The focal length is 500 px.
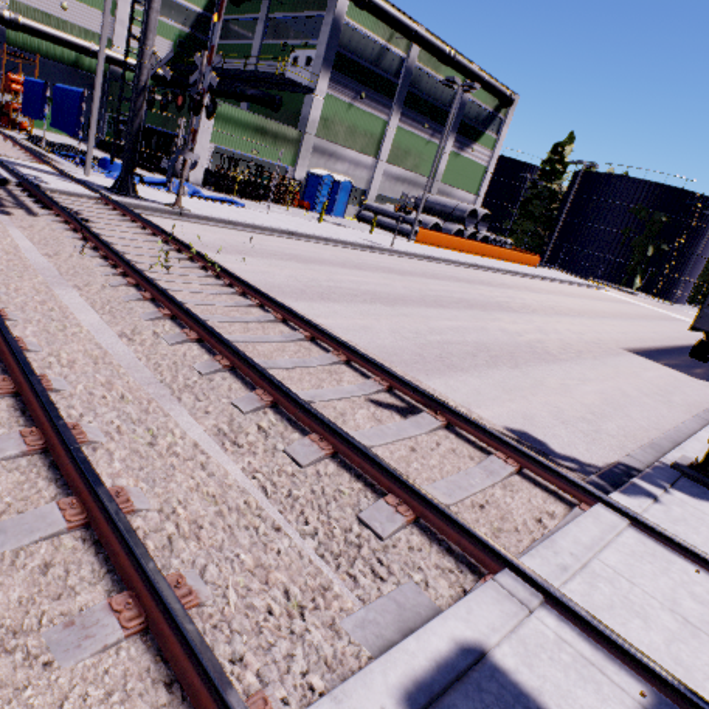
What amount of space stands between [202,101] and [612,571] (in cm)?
1616

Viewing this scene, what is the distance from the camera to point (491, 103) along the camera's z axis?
47336mm

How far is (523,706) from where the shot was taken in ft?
9.40

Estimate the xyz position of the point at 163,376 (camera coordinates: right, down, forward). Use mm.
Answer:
(-2253, 249, 5704)

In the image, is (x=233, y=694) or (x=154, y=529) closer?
(x=233, y=694)

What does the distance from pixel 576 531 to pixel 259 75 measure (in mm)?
35604

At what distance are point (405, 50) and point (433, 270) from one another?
23.7 metres

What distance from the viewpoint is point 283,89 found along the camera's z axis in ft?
117

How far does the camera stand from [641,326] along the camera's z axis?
26847mm

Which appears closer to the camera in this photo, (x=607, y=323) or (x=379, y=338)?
(x=379, y=338)

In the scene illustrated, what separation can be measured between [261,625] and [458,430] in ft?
13.6

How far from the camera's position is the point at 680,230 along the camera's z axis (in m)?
59.2

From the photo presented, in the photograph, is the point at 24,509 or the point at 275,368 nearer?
the point at 24,509

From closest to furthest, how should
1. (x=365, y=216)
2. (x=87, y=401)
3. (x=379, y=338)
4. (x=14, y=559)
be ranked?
(x=14, y=559) < (x=87, y=401) < (x=379, y=338) < (x=365, y=216)

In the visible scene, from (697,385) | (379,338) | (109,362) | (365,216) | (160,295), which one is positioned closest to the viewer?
(109,362)

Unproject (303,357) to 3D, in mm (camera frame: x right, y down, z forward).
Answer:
(-789, 37, 7425)

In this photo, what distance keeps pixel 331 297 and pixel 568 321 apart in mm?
12272

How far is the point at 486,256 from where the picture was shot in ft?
133

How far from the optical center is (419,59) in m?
39.0

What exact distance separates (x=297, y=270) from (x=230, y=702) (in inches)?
495

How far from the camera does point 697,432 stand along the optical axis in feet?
33.3

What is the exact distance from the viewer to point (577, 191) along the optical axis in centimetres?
6500

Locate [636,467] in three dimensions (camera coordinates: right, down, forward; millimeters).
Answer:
(3989, 1599, 7377)
